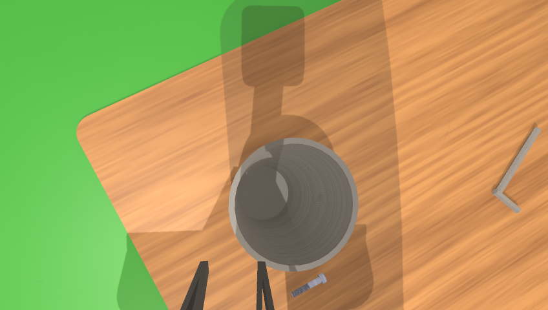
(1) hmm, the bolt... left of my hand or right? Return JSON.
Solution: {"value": "right"}
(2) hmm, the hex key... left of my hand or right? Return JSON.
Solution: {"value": "right"}
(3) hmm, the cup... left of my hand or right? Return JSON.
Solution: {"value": "right"}
